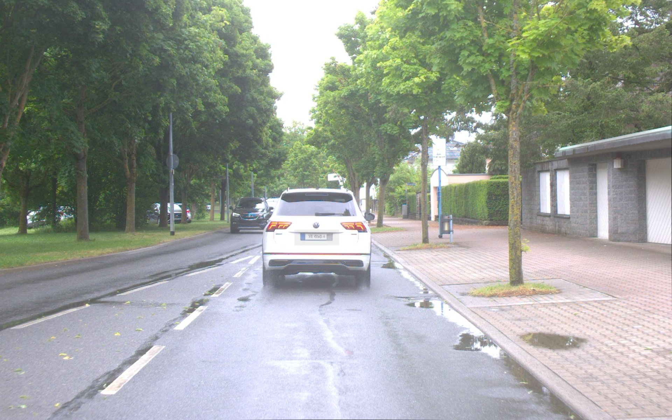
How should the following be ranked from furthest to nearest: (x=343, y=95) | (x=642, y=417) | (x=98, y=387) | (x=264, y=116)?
(x=343, y=95) > (x=264, y=116) > (x=98, y=387) > (x=642, y=417)

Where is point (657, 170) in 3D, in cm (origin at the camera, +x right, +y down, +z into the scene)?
(807, -86, 2989)

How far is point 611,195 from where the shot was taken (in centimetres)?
3273

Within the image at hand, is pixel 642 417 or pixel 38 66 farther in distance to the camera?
pixel 38 66

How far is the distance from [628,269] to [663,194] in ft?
29.5

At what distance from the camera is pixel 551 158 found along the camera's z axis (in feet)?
144

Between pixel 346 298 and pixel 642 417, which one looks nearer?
pixel 642 417

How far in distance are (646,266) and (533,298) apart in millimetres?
5944

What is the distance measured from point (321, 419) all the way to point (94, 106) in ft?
103

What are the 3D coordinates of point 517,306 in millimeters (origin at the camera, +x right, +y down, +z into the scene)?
(2446, 1333, 15929)

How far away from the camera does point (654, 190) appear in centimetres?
2994

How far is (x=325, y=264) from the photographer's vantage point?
18890 millimetres

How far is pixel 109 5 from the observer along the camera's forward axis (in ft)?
88.8

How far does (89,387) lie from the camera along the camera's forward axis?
9.32 metres

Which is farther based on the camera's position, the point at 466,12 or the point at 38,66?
the point at 38,66

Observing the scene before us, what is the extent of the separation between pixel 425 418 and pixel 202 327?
558cm

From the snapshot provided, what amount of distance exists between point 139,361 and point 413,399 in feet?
9.75

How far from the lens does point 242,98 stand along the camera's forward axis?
59257 mm

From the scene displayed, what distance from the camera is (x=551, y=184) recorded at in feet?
134

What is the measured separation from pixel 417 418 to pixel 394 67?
27013 mm

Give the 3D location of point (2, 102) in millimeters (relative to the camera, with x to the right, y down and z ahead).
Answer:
(-7929, -2463, 28755)

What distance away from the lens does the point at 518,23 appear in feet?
59.7

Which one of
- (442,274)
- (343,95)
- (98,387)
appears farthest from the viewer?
(343,95)
